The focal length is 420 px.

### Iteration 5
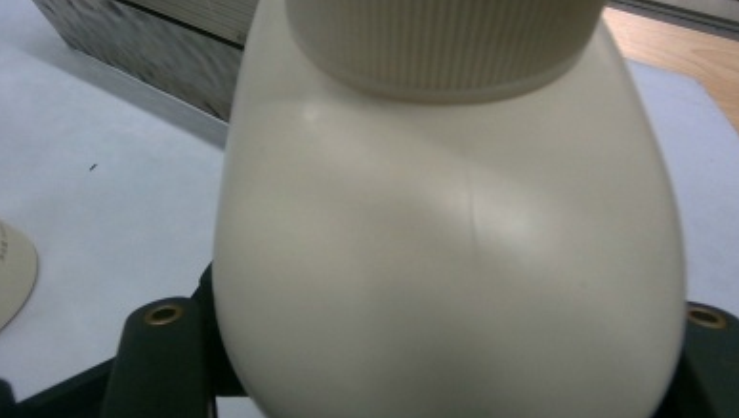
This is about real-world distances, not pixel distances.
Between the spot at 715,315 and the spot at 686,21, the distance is 66.4 inches.

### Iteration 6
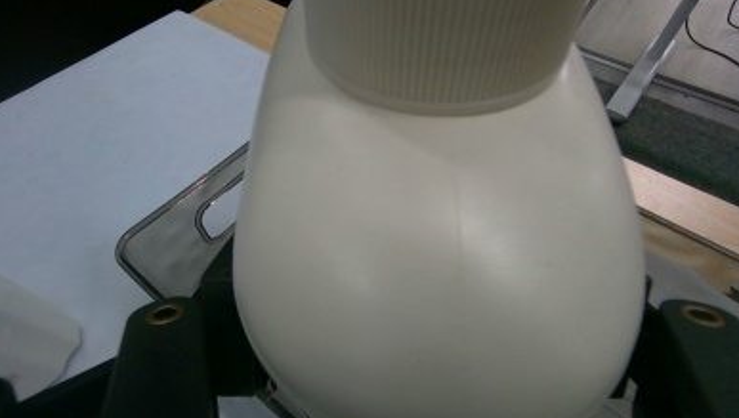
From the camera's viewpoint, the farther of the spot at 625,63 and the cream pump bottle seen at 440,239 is the spot at 625,63.
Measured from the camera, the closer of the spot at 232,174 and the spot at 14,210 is the spot at 232,174.

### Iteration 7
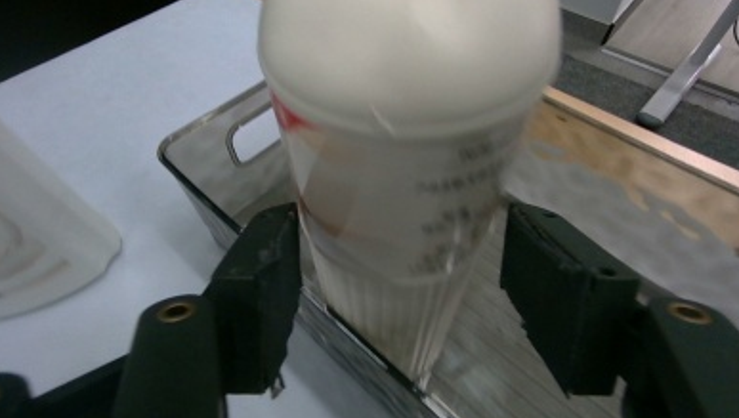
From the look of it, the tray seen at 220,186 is 9.1 inches from the camera.
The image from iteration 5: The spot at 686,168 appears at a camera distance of 10.2 inches.
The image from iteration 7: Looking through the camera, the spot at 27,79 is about 13.7 inches away.
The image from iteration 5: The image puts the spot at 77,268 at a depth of 9.1 inches.
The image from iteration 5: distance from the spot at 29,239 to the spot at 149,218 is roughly 2.6 inches
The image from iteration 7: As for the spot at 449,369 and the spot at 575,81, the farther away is the spot at 575,81.
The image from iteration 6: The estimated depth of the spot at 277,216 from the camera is 2.6 inches.
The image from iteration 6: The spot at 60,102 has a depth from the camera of 13.0 inches.
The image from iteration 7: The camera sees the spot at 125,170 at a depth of 11.2 inches.
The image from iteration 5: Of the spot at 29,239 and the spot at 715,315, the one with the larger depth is the spot at 29,239.
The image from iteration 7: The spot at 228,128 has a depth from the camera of 8.5 inches.
